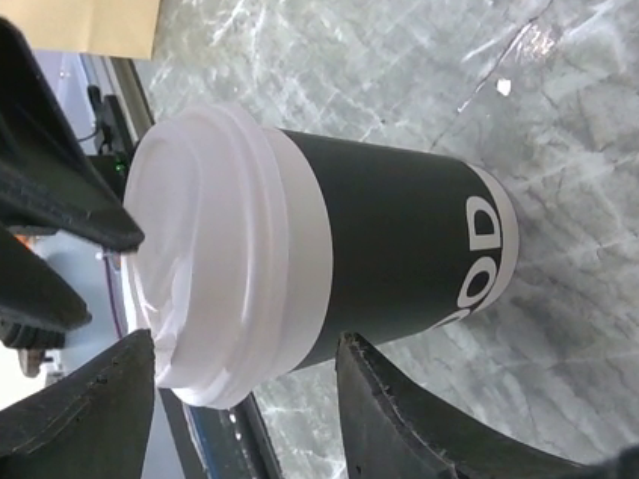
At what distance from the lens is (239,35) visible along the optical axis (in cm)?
38.3

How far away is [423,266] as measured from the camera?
0.18 m

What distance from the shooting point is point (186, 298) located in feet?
0.48

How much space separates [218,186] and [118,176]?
1.374ft

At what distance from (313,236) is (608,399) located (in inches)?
4.60

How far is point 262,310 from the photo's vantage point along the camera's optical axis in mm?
146

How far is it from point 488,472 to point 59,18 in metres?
0.49

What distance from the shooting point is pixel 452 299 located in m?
0.20

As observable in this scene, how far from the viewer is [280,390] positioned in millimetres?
364

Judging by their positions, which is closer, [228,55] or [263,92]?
[263,92]

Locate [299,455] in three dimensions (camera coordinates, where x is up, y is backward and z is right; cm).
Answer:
(-12.9, -34.9, -1.2)

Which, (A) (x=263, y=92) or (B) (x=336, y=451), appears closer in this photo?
(B) (x=336, y=451)

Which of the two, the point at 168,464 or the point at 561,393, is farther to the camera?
the point at 168,464

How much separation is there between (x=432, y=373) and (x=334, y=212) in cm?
12.7

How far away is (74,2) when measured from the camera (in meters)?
0.45

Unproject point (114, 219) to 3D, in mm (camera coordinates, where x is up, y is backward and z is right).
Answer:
(5, -155, -55)

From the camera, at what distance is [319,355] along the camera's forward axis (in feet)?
0.55

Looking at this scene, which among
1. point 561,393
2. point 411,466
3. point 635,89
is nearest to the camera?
point 411,466

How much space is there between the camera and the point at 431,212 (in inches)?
7.35

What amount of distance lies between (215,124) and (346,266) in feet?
0.17

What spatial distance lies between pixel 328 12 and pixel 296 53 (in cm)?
3.2

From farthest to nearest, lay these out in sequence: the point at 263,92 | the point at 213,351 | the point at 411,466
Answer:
the point at 263,92
the point at 213,351
the point at 411,466

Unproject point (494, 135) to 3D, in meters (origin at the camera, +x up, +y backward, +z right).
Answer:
(0.038, -0.228, 0.064)
